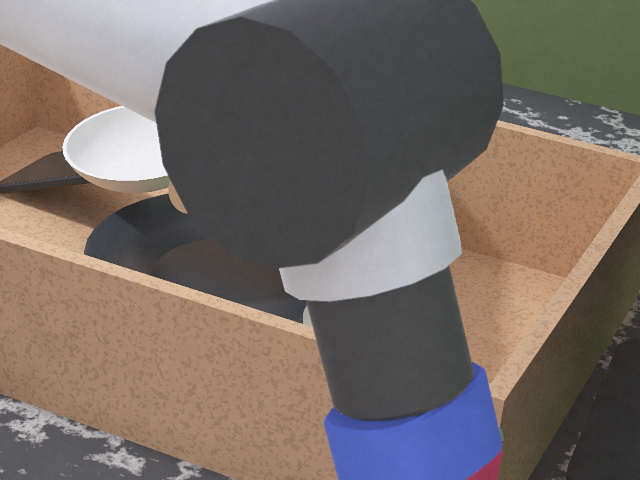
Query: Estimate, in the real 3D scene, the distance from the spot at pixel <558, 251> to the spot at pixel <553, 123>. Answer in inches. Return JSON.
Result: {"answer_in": 13.7}
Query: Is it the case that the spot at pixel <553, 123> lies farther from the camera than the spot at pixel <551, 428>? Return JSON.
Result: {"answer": true}
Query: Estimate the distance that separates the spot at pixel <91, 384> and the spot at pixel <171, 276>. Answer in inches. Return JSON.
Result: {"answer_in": 8.1}
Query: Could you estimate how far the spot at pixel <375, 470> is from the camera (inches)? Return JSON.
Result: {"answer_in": 24.1}
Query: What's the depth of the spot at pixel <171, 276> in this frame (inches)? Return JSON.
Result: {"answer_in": 45.8}
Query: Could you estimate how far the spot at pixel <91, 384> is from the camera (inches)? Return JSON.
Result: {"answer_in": 38.2}
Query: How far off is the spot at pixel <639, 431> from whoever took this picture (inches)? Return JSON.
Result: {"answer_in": 40.2}
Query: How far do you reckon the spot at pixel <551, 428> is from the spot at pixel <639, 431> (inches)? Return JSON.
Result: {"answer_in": 2.5}
